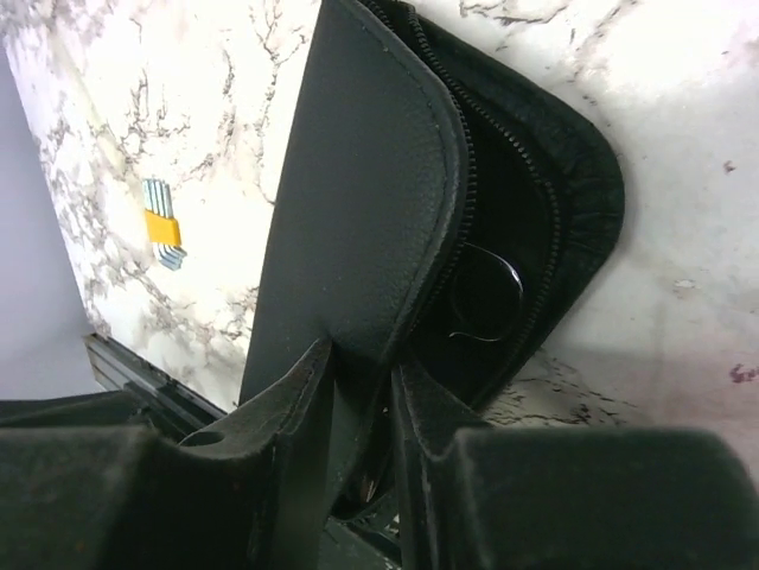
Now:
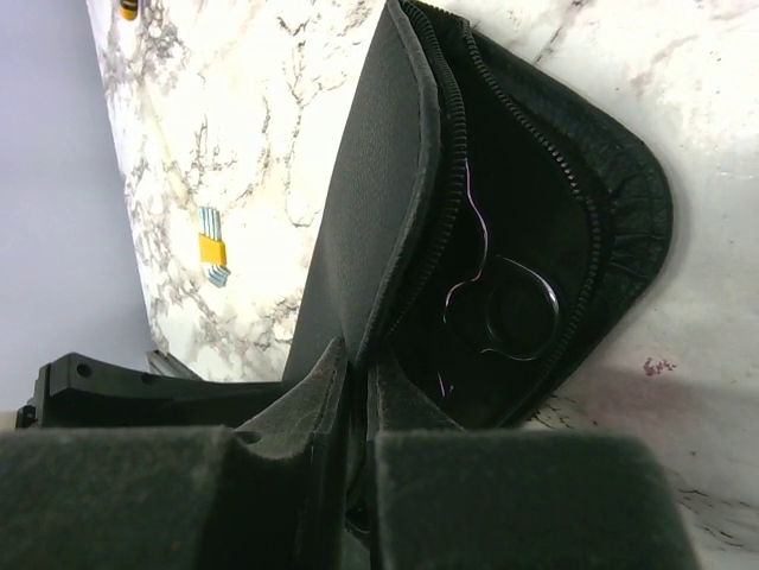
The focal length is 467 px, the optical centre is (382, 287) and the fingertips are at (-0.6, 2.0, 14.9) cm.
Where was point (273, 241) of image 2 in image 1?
[241, 221]
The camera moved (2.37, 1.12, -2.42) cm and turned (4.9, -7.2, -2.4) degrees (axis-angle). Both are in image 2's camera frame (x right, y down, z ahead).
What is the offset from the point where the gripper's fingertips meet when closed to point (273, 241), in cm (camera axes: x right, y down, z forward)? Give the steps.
Same point in image 1: (241, 221)
Lens distortion: small
With the camera's turn undone = (241, 221) rotated by (-4.9, 7.2, 2.4) degrees = (306, 258)
Parallax in x = 306 - 273 = 33 px
Pixels from centre = 306 - 382 = -76 px
Depth = (focal length * move right - pixels from centre * move ahead) / parallax = (467 * 2.37 - (-76) * (-2.42)) / 33 = (1106.79 - 183.92) / 33 = 922.87 / 33 = 28.0 cm
Right of the camera = (x - centre x) * depth / focal length = (273 - 382) * 28.0 / 467 = -6.5 cm
Down from the camera = (y - centre y) * depth / focal length = (241 - 287) * 28.0 / 467 = -2.8 cm
Offset = (right, down, depth) - fingertips = (-6.5, -2.8, 28.0) - (-0.6, 2.0, 14.9) = (-5.9, -4.8, 13.1) cm
Would the fingertips close on that exact spot? no
